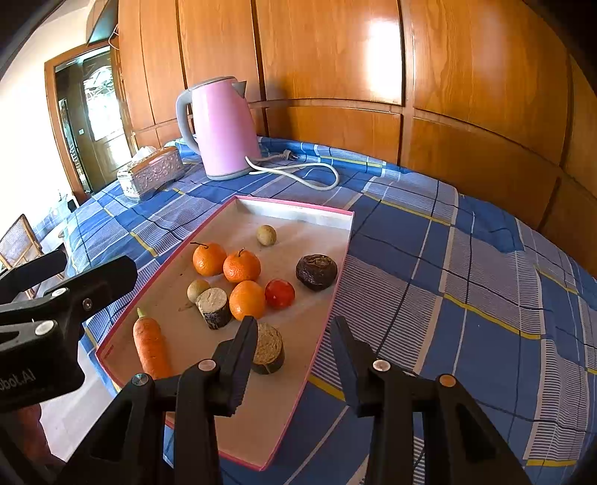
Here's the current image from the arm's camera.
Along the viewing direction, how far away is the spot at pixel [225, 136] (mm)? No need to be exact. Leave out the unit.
433
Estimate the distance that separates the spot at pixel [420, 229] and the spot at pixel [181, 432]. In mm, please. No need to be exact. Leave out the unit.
365
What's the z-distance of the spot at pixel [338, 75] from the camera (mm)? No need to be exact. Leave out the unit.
385
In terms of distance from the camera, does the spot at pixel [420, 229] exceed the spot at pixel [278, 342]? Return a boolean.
true
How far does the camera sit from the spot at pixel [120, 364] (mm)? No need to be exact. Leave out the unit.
168
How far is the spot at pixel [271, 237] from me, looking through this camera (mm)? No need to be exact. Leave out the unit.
284
